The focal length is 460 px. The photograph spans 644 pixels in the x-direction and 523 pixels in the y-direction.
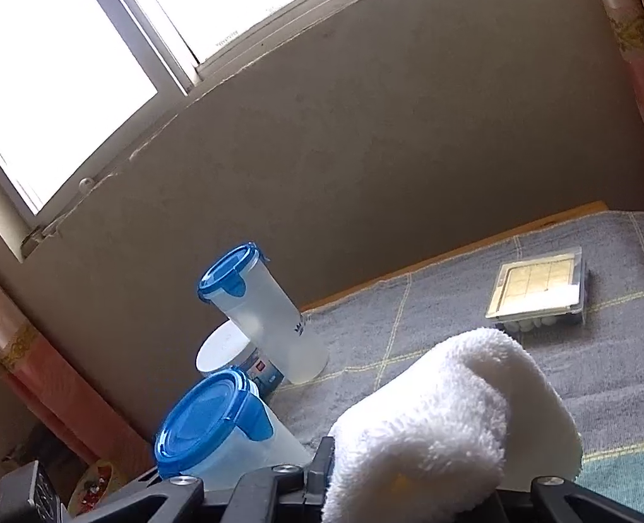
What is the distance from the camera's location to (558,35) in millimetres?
594

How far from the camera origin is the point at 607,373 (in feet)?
0.995

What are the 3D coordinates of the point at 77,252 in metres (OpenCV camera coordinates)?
(-0.623, -0.044, 1.091)

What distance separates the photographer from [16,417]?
1.477 metres

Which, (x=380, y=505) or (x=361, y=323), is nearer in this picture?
(x=380, y=505)

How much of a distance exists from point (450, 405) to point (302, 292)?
894mm

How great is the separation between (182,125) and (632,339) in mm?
800

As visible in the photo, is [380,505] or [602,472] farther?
[602,472]

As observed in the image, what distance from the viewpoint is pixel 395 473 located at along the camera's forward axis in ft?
0.244

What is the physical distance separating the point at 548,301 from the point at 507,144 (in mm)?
414

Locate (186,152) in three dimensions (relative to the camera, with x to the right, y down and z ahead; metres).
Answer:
(-0.261, -0.216, 0.872)

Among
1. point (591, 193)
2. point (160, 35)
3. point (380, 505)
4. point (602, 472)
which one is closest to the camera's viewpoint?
point (380, 505)

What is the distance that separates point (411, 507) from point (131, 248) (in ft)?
3.500

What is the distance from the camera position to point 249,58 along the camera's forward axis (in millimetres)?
834

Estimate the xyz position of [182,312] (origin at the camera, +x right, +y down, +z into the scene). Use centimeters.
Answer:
(-33.5, 11.5, 109.8)

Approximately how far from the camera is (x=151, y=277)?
3.495 ft

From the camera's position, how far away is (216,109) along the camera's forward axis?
811mm

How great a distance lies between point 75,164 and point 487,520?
1.286m

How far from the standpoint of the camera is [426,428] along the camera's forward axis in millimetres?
78

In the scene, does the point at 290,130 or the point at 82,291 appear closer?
the point at 290,130

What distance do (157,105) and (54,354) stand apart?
2.860 feet

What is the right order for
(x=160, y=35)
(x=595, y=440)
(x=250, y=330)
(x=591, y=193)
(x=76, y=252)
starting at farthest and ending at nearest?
(x=76, y=252), (x=160, y=35), (x=591, y=193), (x=250, y=330), (x=595, y=440)

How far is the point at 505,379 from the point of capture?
9.9 centimetres
